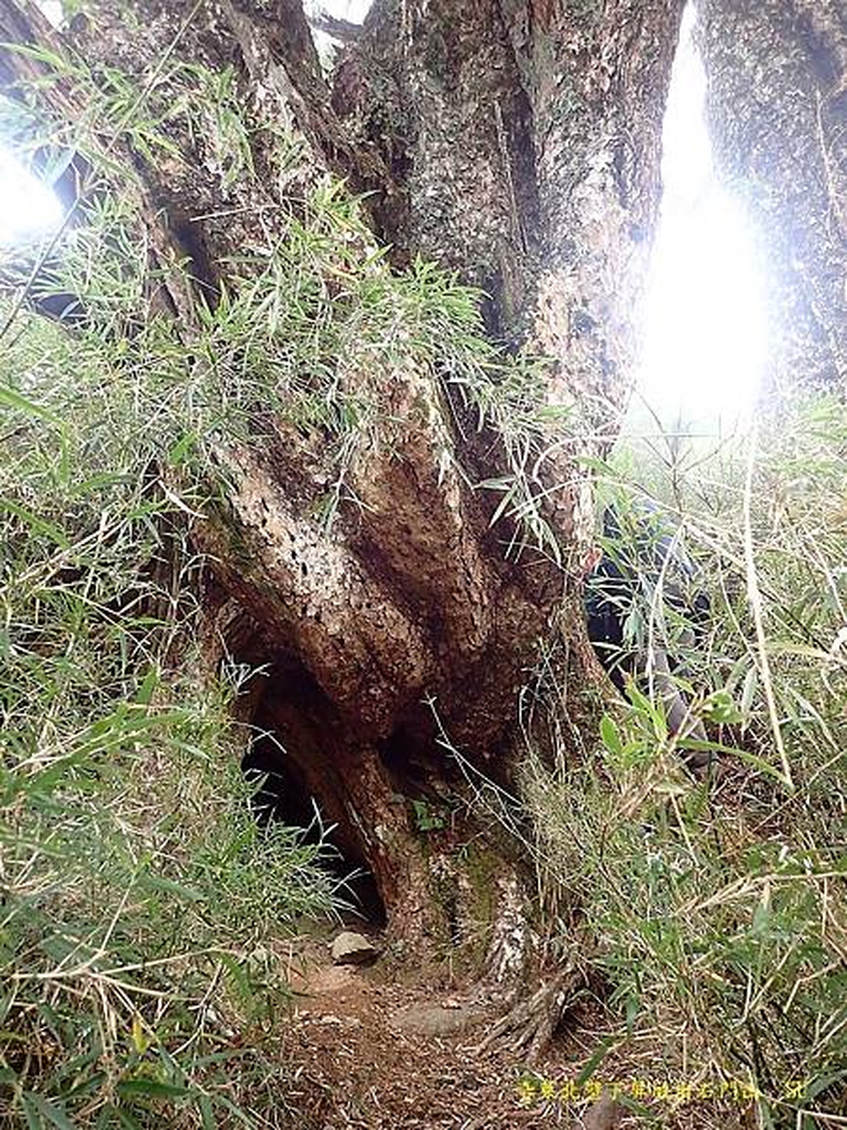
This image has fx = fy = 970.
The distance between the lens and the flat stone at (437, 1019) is 371.3 centimeters.
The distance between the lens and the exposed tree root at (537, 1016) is 362.8 centimeters.
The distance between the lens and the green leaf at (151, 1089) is 187.2 centimeters.
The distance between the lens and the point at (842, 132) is 504.8 centimeters.
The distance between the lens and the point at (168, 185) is 339.0 centimeters.
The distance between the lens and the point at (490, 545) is 407.1 centimeters.
